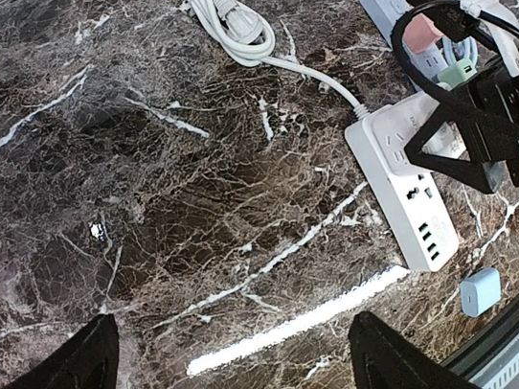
If I rotate the picture 270 degrees clockwise, is the gripper below or above the white power strip?
[A] below
[B] above
Answer: [A]
With pixel x growing to the right, is the gripper's x-coordinate smaller or larger than the white power strip's in the camera image?
[A] larger
[B] smaller
Answer: [B]
